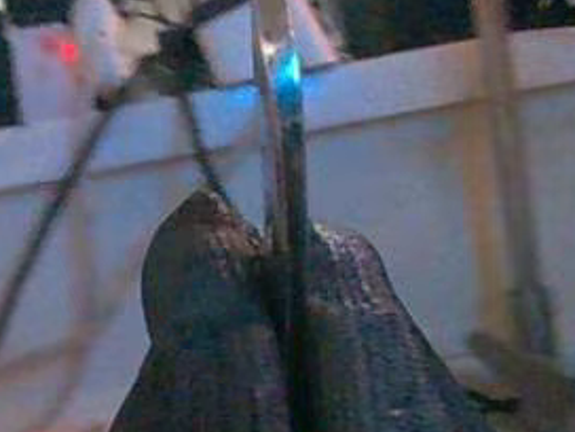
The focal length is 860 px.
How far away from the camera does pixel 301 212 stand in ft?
0.268

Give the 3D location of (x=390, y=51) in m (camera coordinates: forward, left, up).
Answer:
(0.618, -0.070, 0.116)

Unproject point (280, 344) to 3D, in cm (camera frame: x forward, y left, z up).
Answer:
(7.9, 0.1, -1.2)

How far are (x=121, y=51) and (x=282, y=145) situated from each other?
44.6cm

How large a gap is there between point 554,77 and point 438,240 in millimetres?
117

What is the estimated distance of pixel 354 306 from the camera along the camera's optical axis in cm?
7.8

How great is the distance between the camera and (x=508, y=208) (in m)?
0.500

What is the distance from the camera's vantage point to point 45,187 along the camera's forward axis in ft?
1.593

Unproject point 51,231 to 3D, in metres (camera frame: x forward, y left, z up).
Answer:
(0.488, 0.139, -0.010)

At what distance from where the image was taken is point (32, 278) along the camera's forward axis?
0.490 meters

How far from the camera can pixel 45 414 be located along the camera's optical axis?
0.509 meters

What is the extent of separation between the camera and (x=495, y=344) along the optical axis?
1.533ft

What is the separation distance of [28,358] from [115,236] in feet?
0.300

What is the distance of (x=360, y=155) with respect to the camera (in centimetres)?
51.1

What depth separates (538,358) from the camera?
47.3 cm

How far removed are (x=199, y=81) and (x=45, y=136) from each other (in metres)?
0.094
